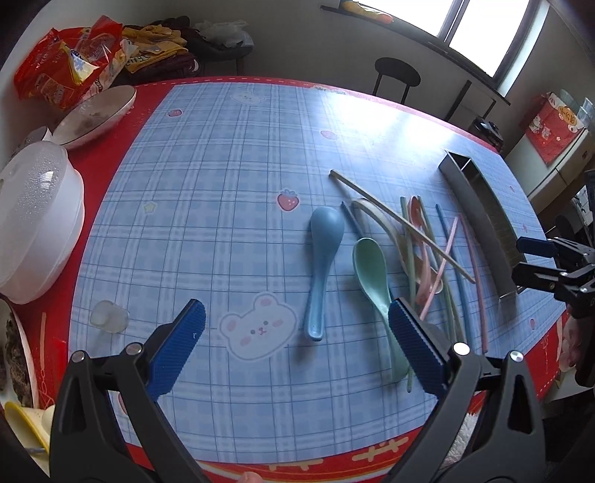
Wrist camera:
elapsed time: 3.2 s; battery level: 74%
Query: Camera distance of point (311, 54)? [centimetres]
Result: 88 centimetres
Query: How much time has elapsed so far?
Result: 3.2 seconds have elapsed.
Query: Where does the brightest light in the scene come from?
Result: The window at the upper right.
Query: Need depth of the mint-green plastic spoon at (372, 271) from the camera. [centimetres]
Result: 22 centimetres
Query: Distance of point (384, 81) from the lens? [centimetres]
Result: 99 centimetres
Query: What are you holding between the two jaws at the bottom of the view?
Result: I'm not holding anything between those jaws, which are open.
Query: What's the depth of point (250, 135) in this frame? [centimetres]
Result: 31 centimetres
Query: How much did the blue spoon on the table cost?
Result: I can't tell the blue spoon's price from a photo.
